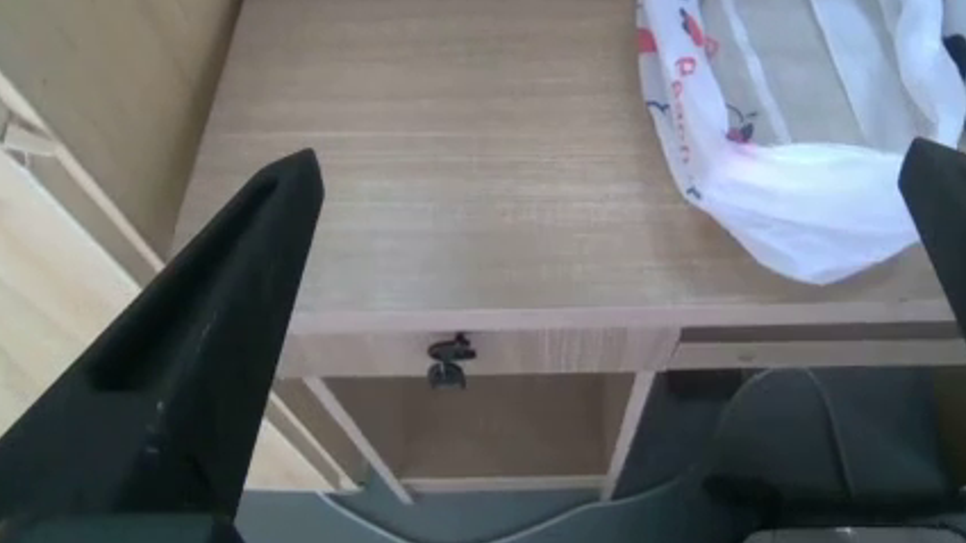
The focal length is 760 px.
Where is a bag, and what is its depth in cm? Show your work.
Location: (789, 53)
Edge pixels: (643, 99), (944, 39)
Size in the image = sqrt((944 - 643)**2 + (99 - 39)**2) = 307 px
True size ~ 20.6 cm
Distance = focal length * true size / size in the image = 760 * 20.6 / 307 = 51.0 cm
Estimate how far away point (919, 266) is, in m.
0.46
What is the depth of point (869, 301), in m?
0.45
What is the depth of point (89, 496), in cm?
7.0
